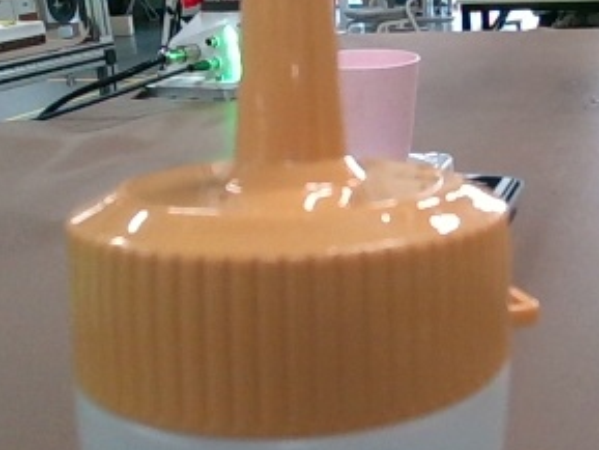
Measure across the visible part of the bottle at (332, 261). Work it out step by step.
True span ≈ 4.9 cm
Edge pixels: (69, 261), (508, 261)
Span in pixels = 508 − 69 = 439 px
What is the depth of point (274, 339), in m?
0.078
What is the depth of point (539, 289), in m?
0.460
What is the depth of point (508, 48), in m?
1.450
